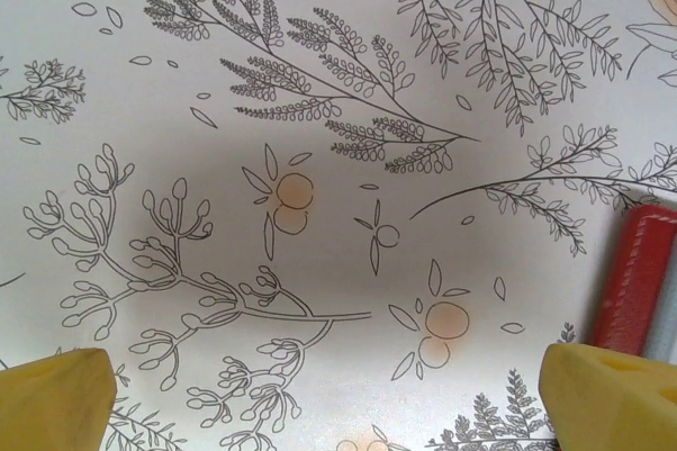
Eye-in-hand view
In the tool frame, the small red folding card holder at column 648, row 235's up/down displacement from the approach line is 1 centimetre up.
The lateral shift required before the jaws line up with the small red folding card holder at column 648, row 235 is 9 centimetres right.
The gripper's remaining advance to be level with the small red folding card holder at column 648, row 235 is 4 centimetres.
